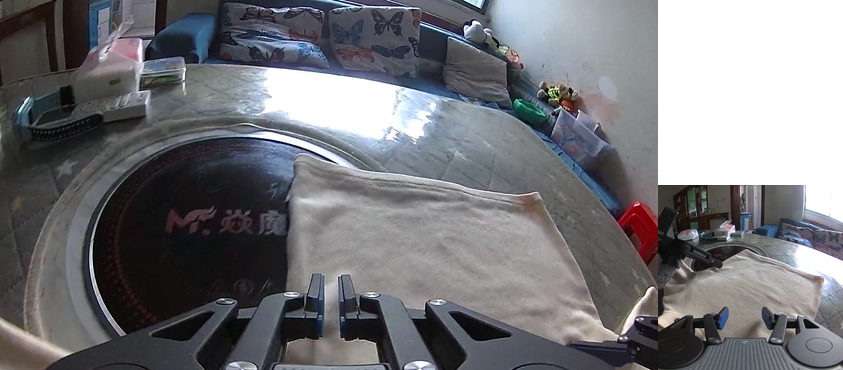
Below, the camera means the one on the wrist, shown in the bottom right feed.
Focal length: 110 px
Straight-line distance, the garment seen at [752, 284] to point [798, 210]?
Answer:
2.106 m
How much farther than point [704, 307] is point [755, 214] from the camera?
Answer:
3.736 m
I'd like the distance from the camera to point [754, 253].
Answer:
0.373 m
